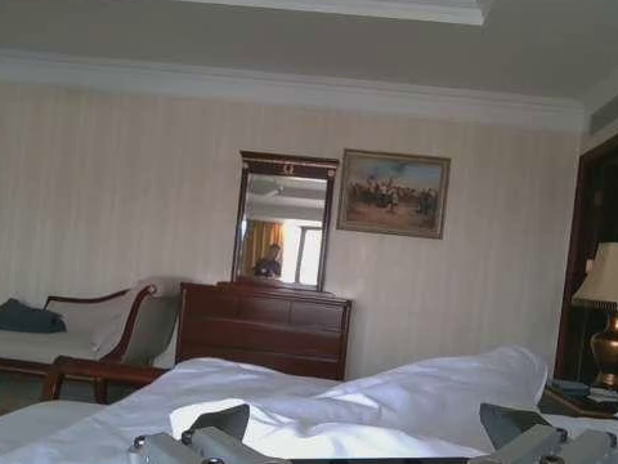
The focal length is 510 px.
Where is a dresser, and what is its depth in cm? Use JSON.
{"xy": [282, 329], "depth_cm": 329.0}
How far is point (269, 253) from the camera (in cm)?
370.5
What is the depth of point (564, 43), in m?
2.841
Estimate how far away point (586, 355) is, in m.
3.396
